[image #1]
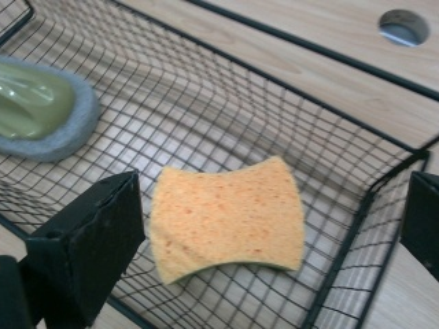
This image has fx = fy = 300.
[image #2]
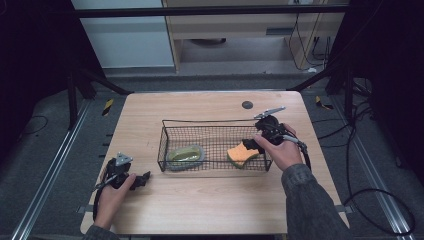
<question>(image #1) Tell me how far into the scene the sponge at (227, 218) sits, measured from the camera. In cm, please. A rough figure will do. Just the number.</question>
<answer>19</answer>
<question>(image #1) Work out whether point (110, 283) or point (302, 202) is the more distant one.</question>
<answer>point (302, 202)</answer>
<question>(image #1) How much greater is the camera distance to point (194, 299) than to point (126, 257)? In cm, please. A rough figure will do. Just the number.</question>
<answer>12</answer>
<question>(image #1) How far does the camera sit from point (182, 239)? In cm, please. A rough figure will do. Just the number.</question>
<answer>19</answer>
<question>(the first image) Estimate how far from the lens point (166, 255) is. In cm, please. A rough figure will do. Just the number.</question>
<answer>19</answer>
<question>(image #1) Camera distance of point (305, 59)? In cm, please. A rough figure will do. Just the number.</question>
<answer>27</answer>
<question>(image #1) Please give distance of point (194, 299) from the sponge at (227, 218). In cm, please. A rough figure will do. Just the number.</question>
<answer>6</answer>
